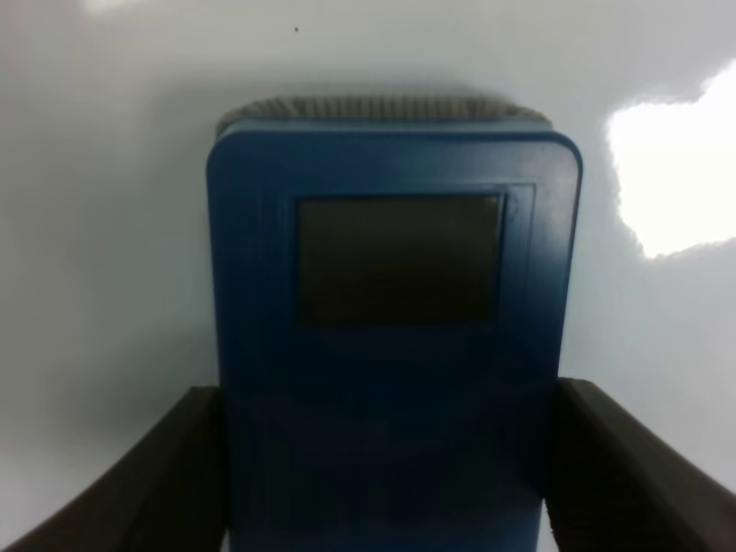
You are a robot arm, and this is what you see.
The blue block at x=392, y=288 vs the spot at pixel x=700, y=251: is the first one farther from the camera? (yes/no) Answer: no
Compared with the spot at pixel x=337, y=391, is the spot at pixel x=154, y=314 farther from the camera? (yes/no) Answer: yes
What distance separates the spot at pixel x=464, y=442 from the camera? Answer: 11.1 cm
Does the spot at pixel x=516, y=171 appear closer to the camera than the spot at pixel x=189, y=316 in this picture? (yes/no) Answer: yes
